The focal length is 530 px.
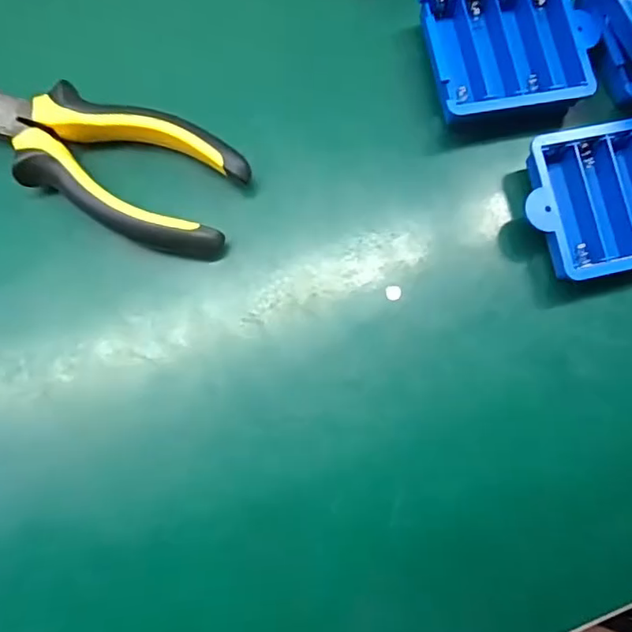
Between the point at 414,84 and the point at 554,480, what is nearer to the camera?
the point at 554,480

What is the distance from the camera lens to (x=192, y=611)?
21.5 cm

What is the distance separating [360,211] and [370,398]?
84 millimetres

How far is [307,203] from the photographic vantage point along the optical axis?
0.243m

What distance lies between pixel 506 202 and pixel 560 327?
61 mm

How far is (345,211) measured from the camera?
241 mm

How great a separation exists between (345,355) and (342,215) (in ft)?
0.210

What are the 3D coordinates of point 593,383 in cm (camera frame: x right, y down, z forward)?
(12.5, 3.0, 22.4)

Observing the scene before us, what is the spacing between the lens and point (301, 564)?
215 millimetres

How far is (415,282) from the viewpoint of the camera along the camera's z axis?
230mm

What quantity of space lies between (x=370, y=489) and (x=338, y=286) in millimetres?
87

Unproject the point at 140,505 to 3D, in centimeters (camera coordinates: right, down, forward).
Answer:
(-7.0, 7.8, 22.8)

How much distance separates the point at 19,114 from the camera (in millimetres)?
233

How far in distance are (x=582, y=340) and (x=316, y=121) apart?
0.158 m

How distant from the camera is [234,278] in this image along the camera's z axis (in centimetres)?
23.6

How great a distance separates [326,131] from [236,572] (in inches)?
7.65

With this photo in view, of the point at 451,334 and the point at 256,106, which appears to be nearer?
the point at 451,334

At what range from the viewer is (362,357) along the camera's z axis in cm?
22.8

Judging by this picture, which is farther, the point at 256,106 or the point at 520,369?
the point at 256,106

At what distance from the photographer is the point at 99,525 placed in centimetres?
22.6

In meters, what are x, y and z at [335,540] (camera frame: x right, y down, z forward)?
(0.009, 0.091, 0.215)
